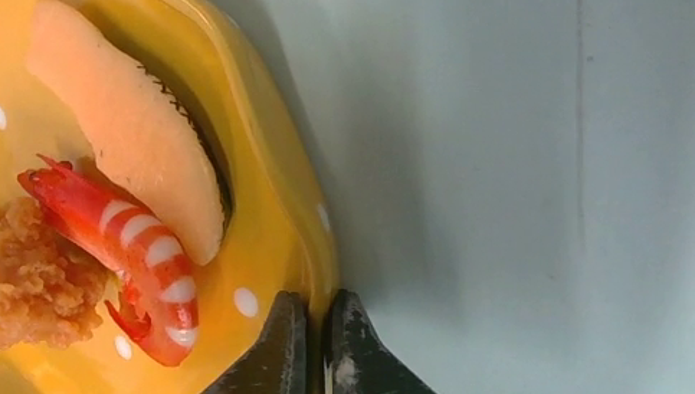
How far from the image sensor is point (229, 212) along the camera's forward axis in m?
0.152

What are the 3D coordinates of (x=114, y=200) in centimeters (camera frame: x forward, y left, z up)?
(15.5, 5.9, -0.1)

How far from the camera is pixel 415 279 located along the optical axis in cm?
14.0

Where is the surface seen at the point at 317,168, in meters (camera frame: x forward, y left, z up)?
(0.146, 0.007, 0.006)

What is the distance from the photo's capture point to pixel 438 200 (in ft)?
0.433

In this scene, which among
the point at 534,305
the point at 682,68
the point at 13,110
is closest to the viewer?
the point at 682,68

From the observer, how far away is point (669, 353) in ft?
0.377

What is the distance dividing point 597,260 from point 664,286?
1.2cm

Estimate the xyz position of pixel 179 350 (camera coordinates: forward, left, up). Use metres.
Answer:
(0.154, 0.043, -0.039)

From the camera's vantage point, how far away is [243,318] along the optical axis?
156 millimetres

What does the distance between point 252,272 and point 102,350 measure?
3.18 inches

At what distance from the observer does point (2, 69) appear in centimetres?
18.9

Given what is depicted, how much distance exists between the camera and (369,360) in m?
0.099

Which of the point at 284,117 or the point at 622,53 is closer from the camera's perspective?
the point at 622,53

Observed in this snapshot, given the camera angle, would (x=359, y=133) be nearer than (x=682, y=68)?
No

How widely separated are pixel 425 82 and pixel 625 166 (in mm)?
41

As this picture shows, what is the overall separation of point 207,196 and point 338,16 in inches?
1.98

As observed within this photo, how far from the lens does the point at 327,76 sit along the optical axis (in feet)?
0.455

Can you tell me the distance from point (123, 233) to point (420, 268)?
7.2cm

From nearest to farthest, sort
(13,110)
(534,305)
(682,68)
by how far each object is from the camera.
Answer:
(682,68), (534,305), (13,110)

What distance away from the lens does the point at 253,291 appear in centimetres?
15.2

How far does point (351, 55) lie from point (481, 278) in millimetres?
55

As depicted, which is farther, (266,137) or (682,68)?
(266,137)
